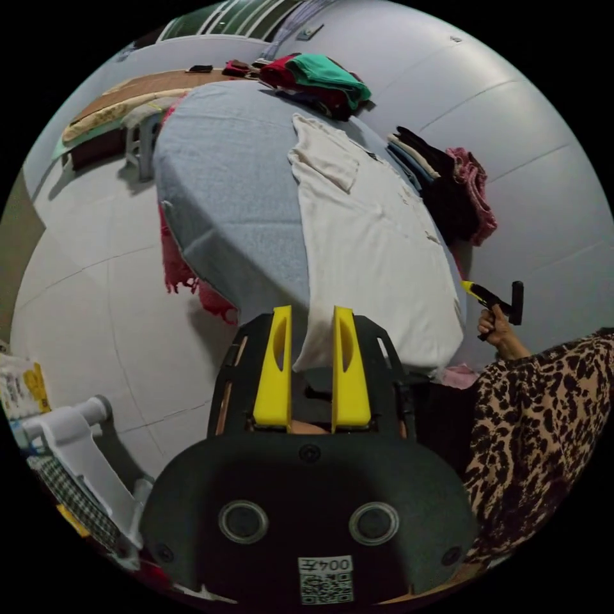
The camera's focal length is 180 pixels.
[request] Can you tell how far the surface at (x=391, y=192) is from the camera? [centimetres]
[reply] 44.7 cm
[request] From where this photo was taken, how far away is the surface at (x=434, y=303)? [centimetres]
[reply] 38.2 cm
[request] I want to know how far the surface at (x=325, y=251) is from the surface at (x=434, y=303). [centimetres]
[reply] 33.3 cm
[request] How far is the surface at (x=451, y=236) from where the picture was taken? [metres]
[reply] 0.646 m
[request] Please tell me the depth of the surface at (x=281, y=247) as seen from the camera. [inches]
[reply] 7.6 in
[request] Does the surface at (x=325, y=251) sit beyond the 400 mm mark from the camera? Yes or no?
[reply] no
